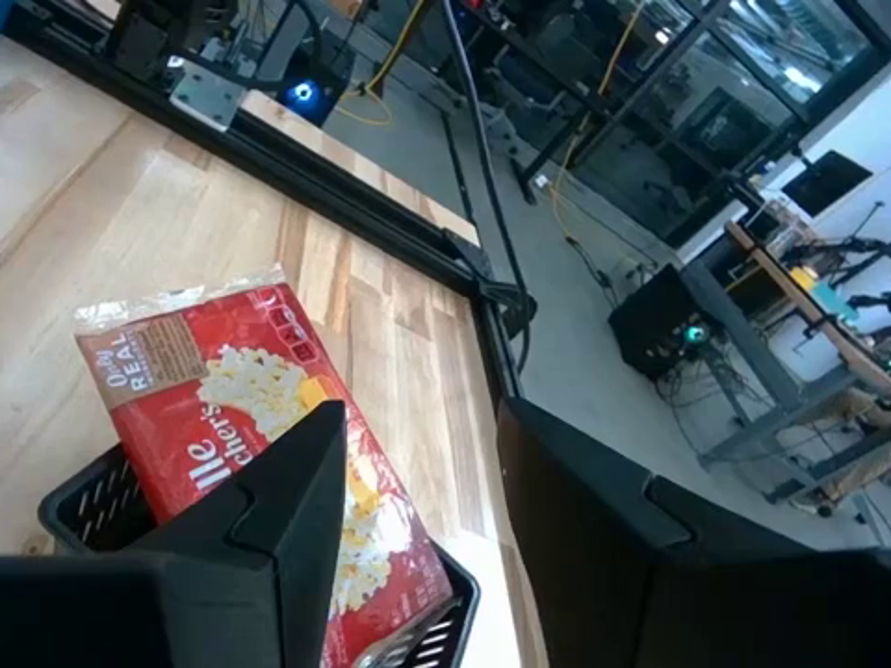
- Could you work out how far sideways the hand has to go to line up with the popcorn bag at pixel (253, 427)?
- Left by 6 centimetres
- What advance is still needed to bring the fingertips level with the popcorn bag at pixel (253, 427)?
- 11 centimetres
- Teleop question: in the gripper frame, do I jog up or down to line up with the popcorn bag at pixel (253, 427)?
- Down
